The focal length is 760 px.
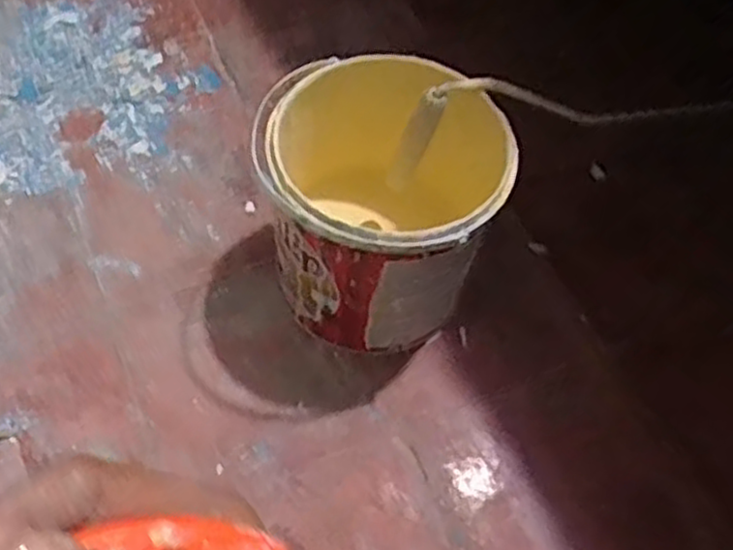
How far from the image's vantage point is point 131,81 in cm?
80.7

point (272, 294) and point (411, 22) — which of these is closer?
point (272, 294)

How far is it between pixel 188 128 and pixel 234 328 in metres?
0.239

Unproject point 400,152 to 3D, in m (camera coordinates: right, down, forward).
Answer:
(0.030, -0.108, 0.676)

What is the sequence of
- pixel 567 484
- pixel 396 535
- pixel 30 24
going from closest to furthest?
pixel 396 535 < pixel 567 484 < pixel 30 24

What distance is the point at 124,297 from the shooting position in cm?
68.4

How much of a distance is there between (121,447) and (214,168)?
0.301 metres

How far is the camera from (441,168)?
2.226ft

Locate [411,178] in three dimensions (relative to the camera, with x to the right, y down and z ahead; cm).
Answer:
(4.0, -8.7, 69.5)

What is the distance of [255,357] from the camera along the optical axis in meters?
0.664

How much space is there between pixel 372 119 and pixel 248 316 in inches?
8.16

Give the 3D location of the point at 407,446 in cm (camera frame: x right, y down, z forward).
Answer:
(3.3, 14.1, 62.9)

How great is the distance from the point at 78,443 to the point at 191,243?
0.209 m

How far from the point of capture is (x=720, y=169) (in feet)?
2.071

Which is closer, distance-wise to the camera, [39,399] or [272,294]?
[39,399]

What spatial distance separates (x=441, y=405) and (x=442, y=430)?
22 millimetres

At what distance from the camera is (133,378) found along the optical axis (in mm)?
644

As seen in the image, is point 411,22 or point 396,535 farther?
point 411,22

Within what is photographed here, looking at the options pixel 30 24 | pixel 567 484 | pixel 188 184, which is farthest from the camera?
pixel 30 24

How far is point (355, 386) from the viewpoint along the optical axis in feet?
2.163

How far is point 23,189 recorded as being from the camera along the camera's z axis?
0.727m

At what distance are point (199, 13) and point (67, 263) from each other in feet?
1.179

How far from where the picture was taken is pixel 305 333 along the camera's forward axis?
2.200ft
